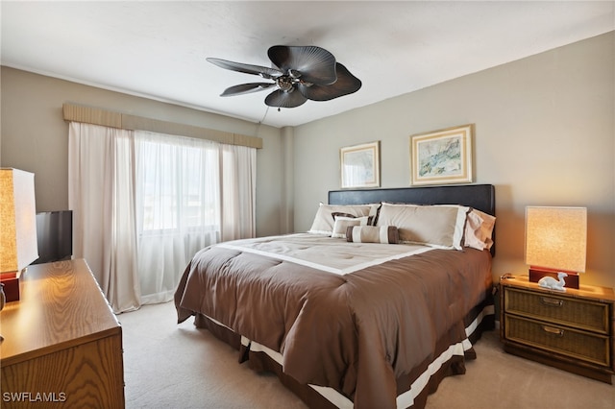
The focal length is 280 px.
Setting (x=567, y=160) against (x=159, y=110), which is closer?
(x=567, y=160)

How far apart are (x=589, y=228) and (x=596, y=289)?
20.4 inches

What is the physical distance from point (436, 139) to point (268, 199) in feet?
9.05

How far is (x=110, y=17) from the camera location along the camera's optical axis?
1.98m

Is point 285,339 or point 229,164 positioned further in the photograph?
point 229,164

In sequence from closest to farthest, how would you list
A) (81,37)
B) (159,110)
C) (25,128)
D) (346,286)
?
1. (346,286)
2. (81,37)
3. (25,128)
4. (159,110)

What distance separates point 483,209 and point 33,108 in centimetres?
454

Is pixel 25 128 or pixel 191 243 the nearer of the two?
pixel 25 128

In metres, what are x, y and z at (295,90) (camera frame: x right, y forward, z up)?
(-0.10, 2.38, 0.97)

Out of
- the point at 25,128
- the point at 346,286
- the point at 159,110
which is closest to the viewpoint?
the point at 346,286

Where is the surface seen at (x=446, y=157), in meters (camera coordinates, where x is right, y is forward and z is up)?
(1.53, 3.10, 0.51)

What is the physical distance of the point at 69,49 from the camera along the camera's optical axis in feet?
7.82

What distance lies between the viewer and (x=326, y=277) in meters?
1.60

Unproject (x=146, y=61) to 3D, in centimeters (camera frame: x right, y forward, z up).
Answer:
(-150, 261, 133)

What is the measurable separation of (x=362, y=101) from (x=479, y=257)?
236 centimetres

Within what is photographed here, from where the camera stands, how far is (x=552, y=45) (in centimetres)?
239

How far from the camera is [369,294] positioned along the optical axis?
141 centimetres

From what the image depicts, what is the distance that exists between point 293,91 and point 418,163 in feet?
5.81

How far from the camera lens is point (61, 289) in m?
1.29

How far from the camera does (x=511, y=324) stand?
2.20 metres

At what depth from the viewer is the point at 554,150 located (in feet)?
8.00

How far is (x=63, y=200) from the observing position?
2.93 m

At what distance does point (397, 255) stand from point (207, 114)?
3.31 metres
